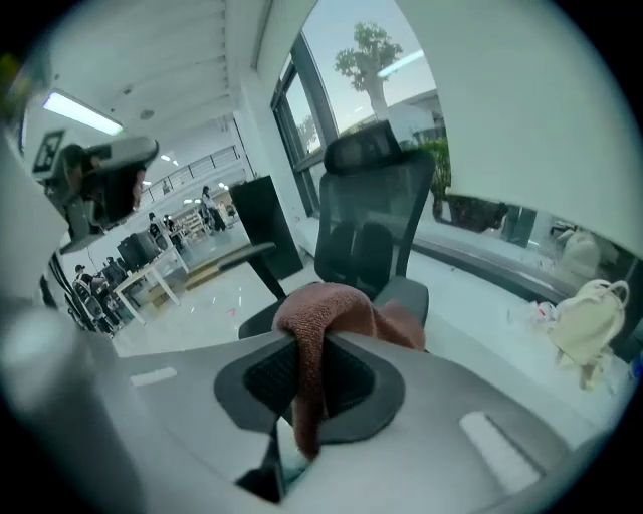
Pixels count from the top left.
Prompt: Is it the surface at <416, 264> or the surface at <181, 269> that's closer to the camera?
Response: The surface at <416, 264>.

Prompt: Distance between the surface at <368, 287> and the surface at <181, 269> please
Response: 3.9 m.

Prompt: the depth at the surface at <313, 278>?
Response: 1.5 m.

